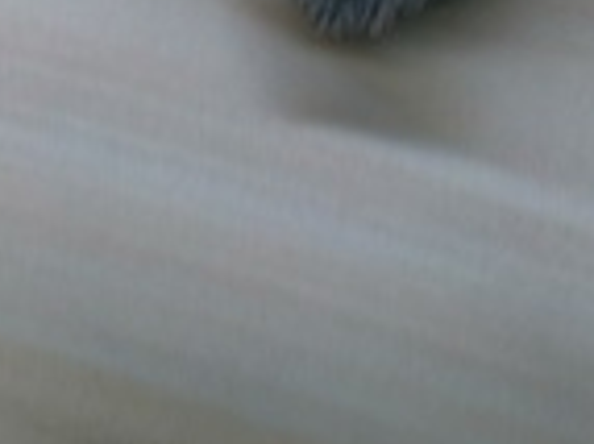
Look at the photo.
<question>Say the depth of pixel 226,47. (Unit: meters) Number only.</question>
<answer>0.157</answer>
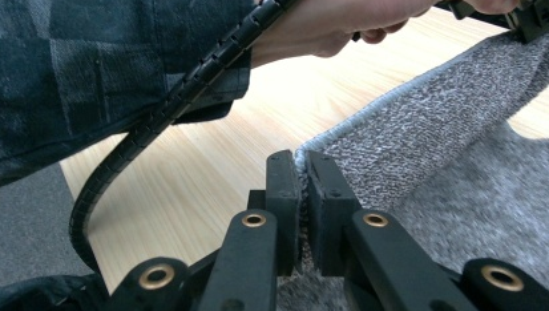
<question>Say the depth of pixel 15,197. (Unit: meters) Number only.</question>
<answer>1.171</answer>
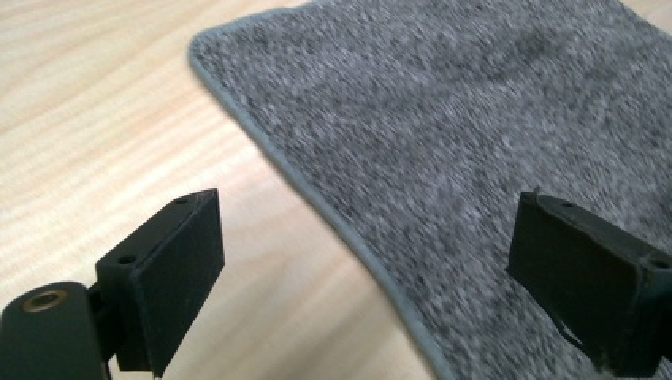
<question>Say the depth of pixel 642,224. (Unit: meters) Number only.</question>
<answer>0.158</answer>
